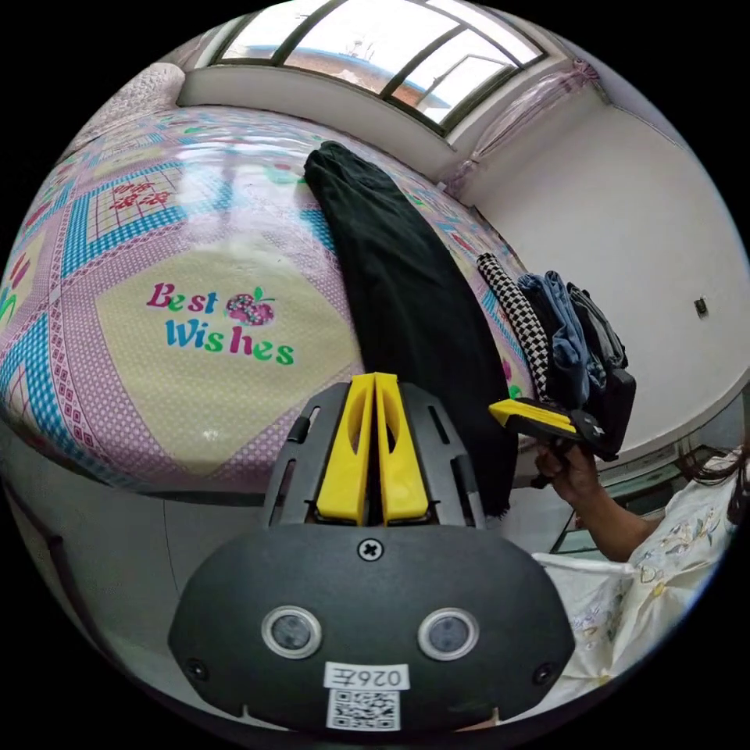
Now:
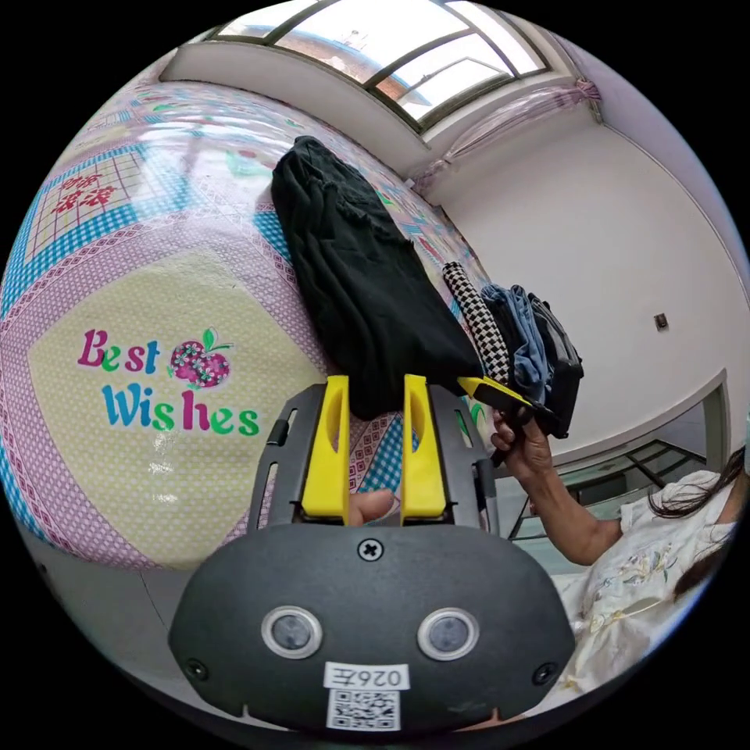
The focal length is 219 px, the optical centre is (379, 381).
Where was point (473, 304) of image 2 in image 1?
[508, 291]
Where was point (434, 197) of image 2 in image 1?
[468, 198]
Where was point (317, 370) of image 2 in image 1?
[348, 326]
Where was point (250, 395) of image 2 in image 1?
[289, 335]
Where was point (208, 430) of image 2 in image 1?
[251, 355]
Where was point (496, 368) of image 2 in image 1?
[535, 353]
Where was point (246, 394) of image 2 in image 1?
[285, 334]
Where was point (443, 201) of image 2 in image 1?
[476, 202]
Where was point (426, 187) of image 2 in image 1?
[459, 190]
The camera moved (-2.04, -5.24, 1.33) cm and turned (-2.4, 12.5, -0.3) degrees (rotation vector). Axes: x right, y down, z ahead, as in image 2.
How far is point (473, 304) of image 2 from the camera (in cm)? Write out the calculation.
In image 1: (508, 291)
Lens distortion: too large to triangulate
Depth by eye ≈ 52.4 cm
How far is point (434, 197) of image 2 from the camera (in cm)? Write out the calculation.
In image 1: (468, 198)
Lens distortion: too large to triangulate
Depth by eye ≈ 145.4 cm
